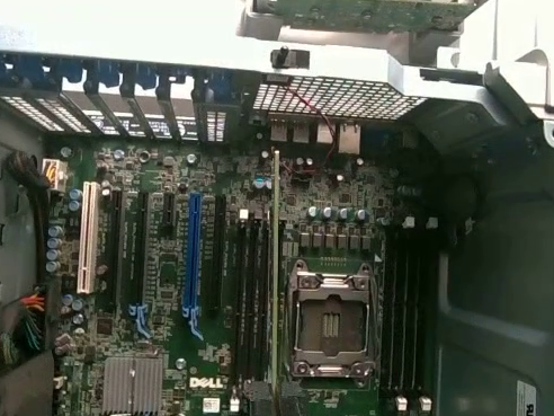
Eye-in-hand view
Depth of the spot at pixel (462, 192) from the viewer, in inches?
Maybe 13.9 in.

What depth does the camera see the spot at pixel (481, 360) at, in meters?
Roughly 0.317 m from the viewpoint.

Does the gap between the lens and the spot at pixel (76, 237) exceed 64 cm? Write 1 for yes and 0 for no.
0

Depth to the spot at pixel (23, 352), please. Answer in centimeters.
Roughly 29.9 cm.

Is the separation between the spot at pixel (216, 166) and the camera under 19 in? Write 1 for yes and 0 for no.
1

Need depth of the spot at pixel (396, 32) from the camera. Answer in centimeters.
Somewhere near 38.3 cm.

